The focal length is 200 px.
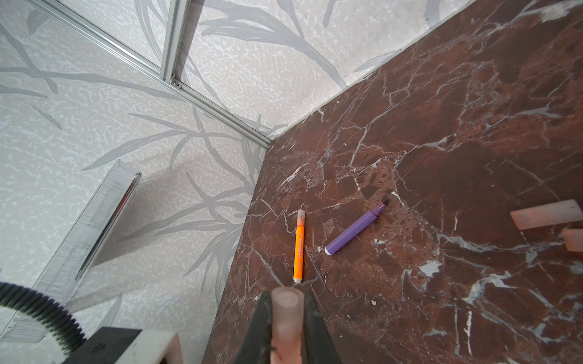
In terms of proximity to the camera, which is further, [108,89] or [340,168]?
[108,89]

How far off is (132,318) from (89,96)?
57.7 centimetres

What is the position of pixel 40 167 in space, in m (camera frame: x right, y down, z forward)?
(-0.583, -0.038, 0.491)

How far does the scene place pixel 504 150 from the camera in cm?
21.1

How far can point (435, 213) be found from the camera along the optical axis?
239 millimetres

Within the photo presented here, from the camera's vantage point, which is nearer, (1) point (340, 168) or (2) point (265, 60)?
(1) point (340, 168)

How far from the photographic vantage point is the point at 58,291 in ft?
1.307

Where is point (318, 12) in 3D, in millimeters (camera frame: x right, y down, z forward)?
(69, -323, 413)

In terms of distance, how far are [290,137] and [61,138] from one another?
60.0 cm

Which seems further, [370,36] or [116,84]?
[116,84]

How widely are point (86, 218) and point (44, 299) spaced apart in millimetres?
420

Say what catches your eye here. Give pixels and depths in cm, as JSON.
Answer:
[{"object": "purple pen", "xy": [354, 230], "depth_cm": 30.7}]

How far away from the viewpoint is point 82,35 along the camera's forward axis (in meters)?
0.571

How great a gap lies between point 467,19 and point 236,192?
2.251 feet

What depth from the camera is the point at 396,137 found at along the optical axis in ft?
1.069

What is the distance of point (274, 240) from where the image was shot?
0.494 meters

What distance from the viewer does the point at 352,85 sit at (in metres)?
0.494

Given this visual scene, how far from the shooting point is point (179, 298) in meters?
0.606
